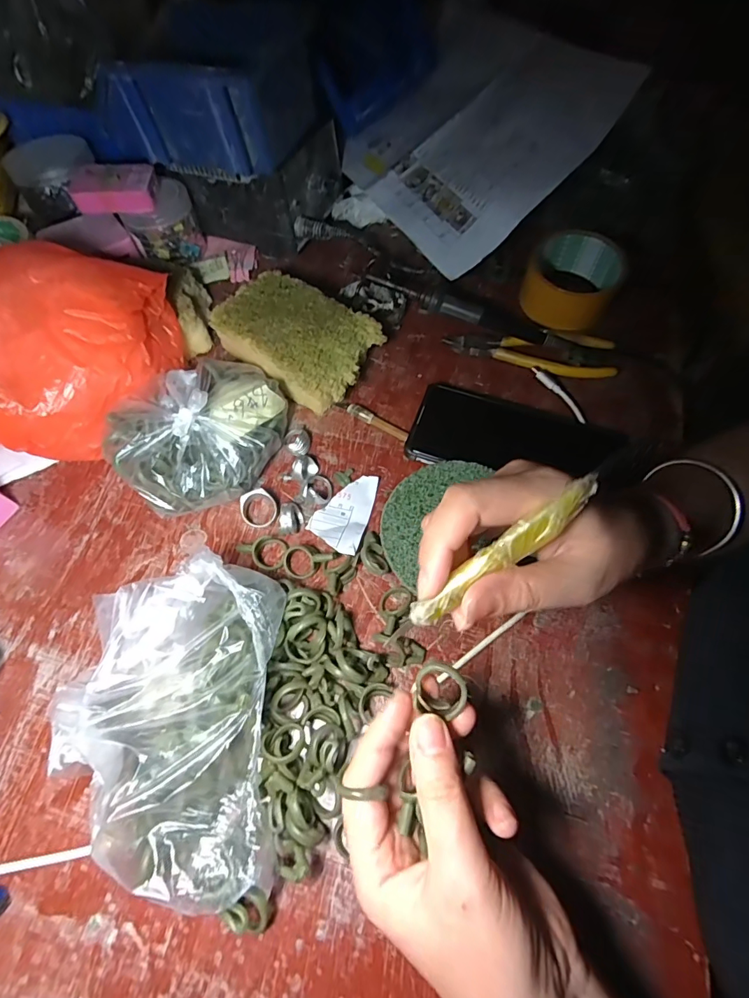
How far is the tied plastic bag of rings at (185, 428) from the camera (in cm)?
35.2
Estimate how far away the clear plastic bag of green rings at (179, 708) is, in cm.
26.0
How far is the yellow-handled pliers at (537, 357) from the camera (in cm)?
42.3
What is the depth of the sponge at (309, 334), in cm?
41.0
